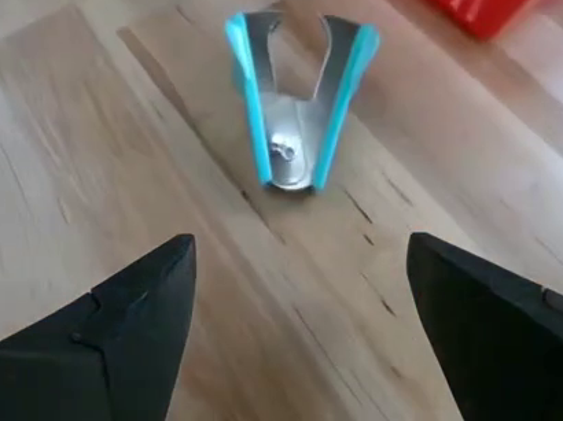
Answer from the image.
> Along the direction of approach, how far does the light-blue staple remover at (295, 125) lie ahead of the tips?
0.034 m.
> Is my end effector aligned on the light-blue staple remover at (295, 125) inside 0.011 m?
Nope.
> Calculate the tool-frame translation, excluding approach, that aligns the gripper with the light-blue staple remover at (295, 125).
Left by 0.002 m and up by 0.023 m.
